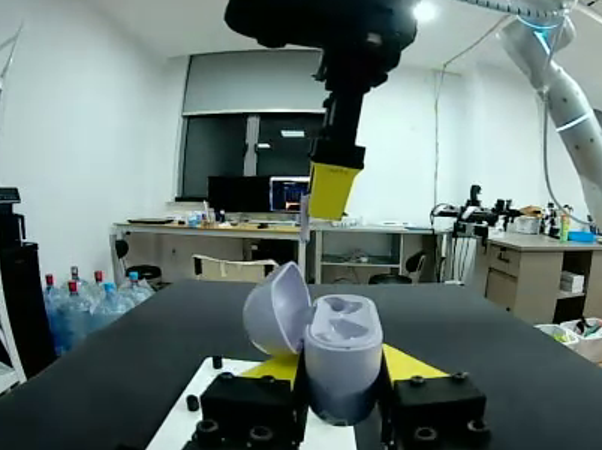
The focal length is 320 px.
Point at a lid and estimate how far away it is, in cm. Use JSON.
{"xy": [268, 316], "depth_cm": 9.8}
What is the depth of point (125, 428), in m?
0.177
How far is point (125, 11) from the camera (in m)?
1.601
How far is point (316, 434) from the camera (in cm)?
21.2
